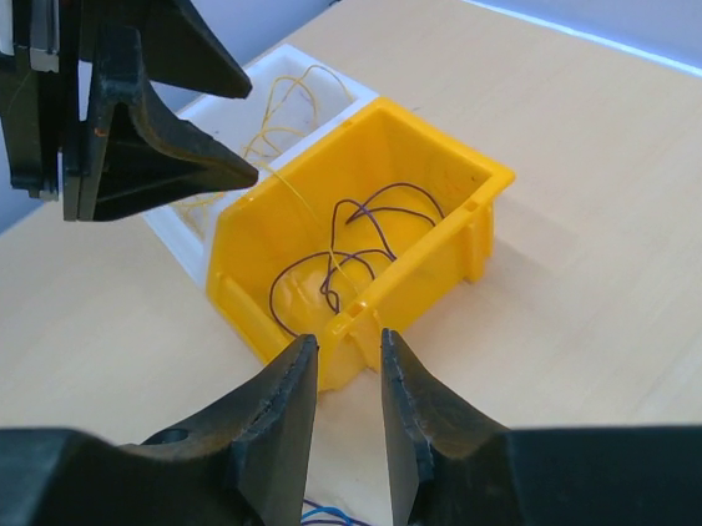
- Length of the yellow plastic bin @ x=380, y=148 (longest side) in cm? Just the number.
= 18.2
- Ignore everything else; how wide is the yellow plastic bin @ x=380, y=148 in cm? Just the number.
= 12.8
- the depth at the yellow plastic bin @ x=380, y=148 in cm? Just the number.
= 35.1
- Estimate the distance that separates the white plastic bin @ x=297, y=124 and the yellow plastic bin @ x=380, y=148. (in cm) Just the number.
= 10.7
